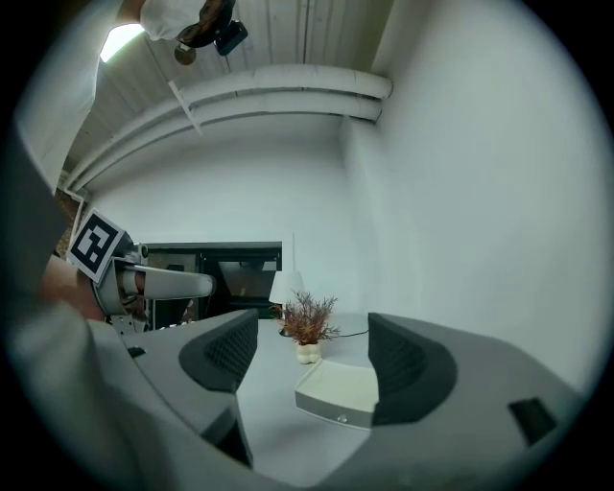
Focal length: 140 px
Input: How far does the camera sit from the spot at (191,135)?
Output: about 115.9 centimetres
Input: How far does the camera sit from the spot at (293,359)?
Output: about 47.5 centimetres
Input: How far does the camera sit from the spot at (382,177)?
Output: about 85.9 centimetres
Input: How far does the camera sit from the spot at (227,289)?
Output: about 135.3 centimetres
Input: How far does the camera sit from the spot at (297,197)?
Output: about 120.7 centimetres
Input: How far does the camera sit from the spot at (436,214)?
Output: about 56.0 centimetres
